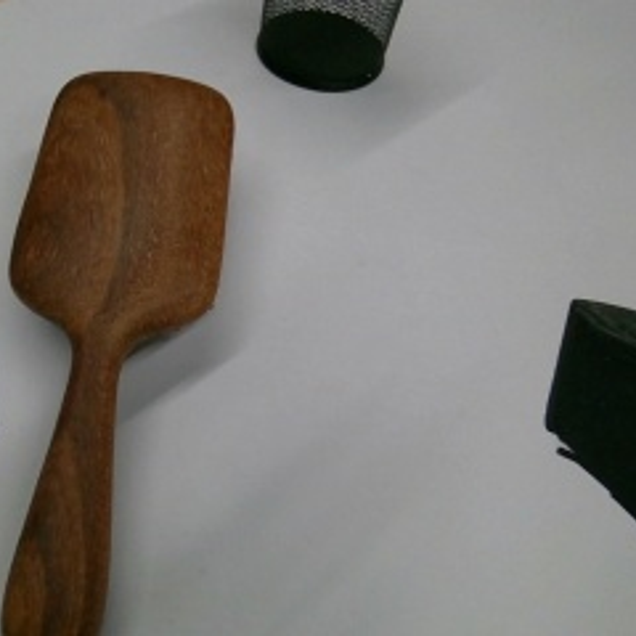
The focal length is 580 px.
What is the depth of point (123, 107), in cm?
24.9
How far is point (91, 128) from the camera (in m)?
0.244
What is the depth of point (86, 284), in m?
0.211
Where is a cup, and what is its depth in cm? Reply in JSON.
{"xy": [324, 35], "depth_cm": 32.9}
